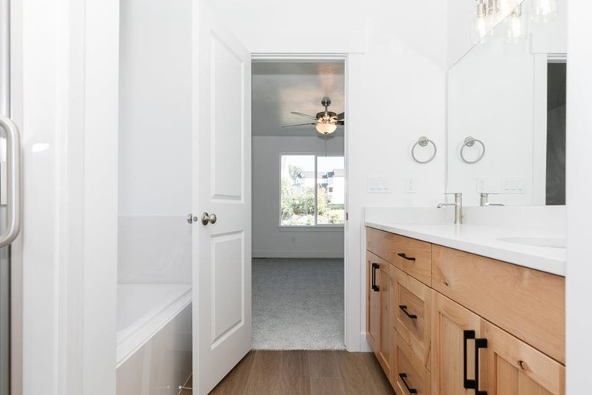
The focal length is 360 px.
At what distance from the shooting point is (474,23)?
1.95m

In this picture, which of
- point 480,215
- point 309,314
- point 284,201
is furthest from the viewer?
point 284,201

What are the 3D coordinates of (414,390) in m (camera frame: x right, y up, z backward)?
(0.44, -0.71, -1.28)

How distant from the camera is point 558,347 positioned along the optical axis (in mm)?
573

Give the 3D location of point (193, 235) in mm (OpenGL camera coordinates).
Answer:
(-471, -175, -1621)

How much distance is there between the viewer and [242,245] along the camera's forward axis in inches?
83.4

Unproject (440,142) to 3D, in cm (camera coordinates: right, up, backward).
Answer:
(96, 36, -238)

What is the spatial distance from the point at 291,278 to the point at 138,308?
2.84 meters

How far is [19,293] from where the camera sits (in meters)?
0.70

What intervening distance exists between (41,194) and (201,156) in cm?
98

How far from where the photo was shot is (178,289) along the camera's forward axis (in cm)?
216

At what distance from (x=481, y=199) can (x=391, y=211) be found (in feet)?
1.75

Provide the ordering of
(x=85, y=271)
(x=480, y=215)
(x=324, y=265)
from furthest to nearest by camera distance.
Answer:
1. (x=324, y=265)
2. (x=480, y=215)
3. (x=85, y=271)

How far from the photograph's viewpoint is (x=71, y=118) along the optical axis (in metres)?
0.74

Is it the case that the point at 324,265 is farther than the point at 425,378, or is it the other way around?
the point at 324,265

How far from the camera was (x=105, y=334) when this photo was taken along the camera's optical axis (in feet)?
2.75

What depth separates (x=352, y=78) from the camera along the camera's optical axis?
2.36 meters

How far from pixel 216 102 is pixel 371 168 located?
108 centimetres

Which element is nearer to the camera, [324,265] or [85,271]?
[85,271]

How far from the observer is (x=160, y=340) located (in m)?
1.49

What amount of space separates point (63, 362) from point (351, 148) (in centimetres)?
195

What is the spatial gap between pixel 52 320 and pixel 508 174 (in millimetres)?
1854

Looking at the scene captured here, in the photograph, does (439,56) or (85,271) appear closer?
(85,271)
